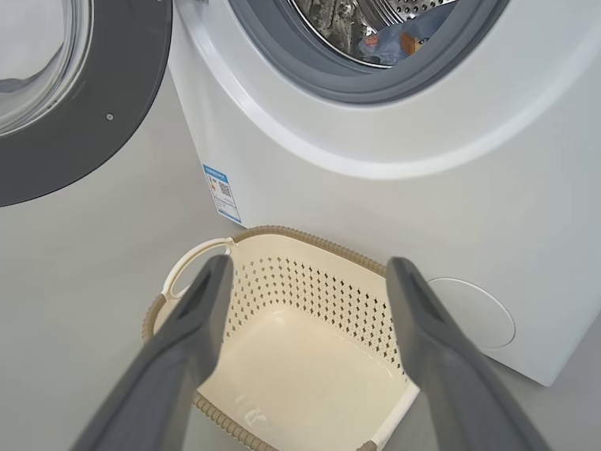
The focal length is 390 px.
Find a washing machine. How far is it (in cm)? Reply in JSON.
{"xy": [453, 76], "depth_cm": 30.9}
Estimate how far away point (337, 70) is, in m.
0.409
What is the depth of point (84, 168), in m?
0.462
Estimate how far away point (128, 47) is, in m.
0.424
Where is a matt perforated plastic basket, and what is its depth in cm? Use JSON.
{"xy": [309, 392], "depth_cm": 44.7}
